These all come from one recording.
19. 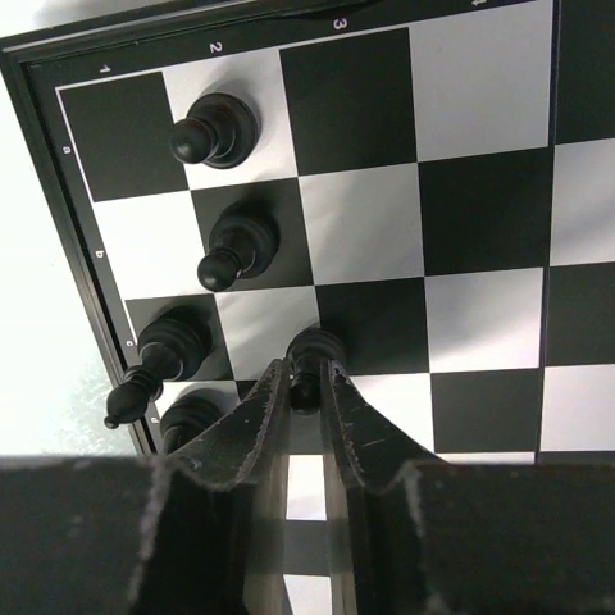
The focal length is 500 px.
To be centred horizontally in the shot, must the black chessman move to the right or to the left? Right
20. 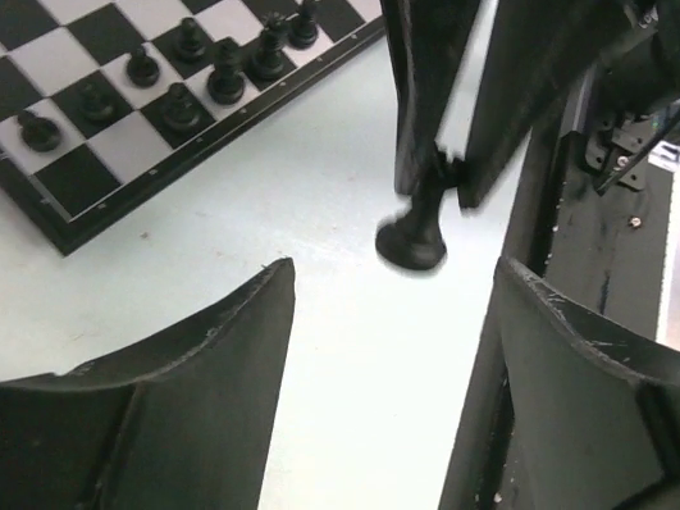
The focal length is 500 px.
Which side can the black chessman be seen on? Left
